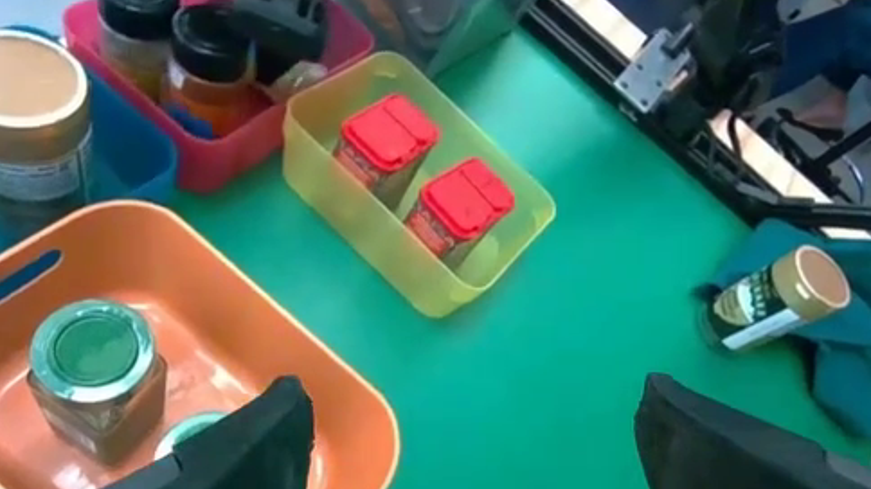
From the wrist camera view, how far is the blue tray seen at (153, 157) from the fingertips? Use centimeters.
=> 32.0 cm
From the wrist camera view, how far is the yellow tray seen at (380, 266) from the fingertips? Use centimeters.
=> 32.3 cm
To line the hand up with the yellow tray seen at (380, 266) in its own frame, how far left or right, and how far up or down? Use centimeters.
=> left: 4.0 cm / down: 6.4 cm
